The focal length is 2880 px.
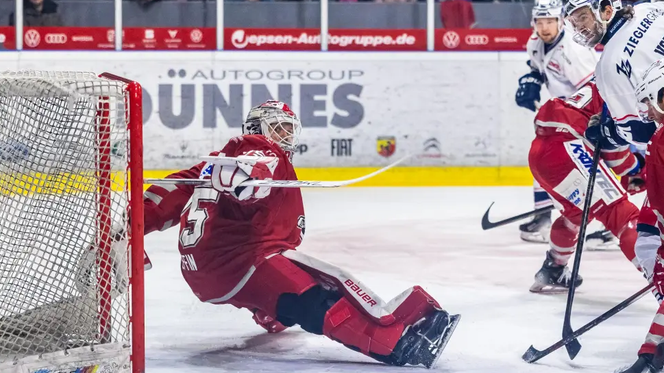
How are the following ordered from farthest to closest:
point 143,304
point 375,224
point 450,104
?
point 450,104 → point 375,224 → point 143,304

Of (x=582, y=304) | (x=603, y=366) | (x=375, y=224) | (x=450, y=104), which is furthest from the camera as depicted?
(x=450, y=104)

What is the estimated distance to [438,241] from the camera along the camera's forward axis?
13.7m

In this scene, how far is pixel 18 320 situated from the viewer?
723cm

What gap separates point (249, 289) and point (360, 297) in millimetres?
407

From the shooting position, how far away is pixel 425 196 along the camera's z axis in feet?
56.6

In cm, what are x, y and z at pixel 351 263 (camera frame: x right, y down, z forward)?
(9, 33, 1239)

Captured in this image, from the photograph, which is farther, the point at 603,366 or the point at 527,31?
the point at 527,31

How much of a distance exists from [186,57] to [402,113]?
151 centimetres

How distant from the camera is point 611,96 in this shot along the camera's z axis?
8.91 metres

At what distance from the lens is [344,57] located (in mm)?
18549

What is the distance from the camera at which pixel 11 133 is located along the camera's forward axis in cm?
735

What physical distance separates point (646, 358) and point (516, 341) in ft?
6.38

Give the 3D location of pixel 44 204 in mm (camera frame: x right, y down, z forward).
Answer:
(-731, 45, 7316)

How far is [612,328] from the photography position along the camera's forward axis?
945cm

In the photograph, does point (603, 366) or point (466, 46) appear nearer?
point (603, 366)

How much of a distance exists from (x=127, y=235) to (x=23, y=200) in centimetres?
41

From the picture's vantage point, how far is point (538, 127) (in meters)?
11.3

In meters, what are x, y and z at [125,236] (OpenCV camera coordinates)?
(-0.51, 0.12, 7.06)

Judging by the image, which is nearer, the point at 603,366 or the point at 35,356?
the point at 35,356

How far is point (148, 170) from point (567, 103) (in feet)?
22.9

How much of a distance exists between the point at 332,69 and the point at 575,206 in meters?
7.54

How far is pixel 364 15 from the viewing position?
19316 millimetres
